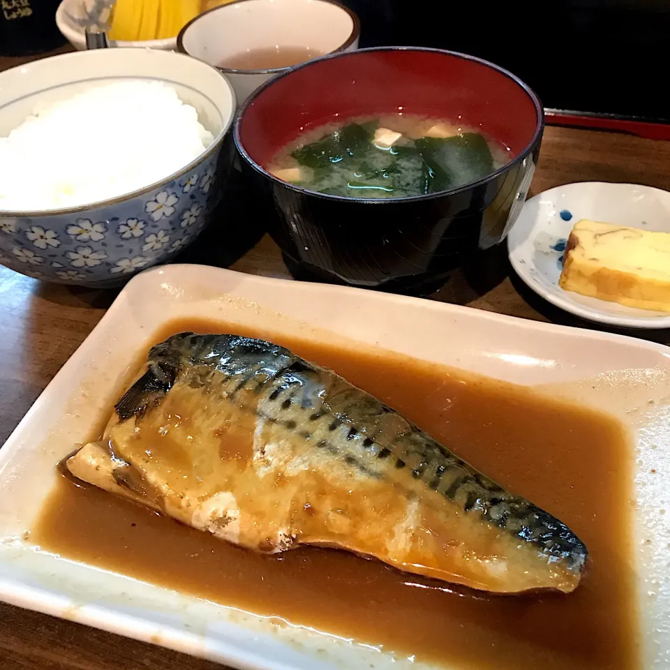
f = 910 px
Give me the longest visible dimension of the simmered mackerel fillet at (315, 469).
Around 153 mm
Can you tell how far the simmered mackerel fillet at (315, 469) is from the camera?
Around 281 mm
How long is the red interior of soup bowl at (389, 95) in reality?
Around 111 mm
